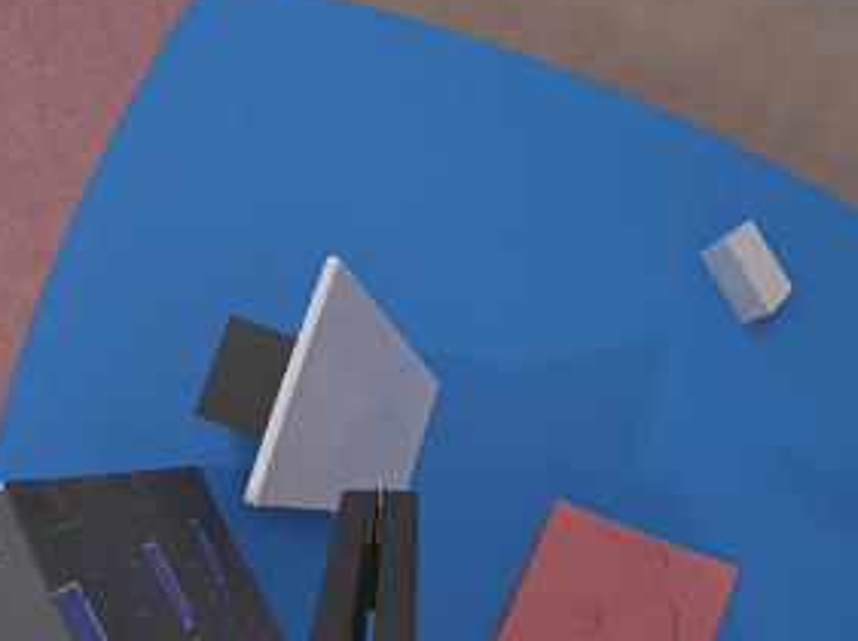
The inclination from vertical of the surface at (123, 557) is 0°.
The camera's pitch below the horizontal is 73°.
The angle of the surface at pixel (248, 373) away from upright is 90°.
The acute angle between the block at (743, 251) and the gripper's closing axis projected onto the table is 57°.
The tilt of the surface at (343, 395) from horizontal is 67°.
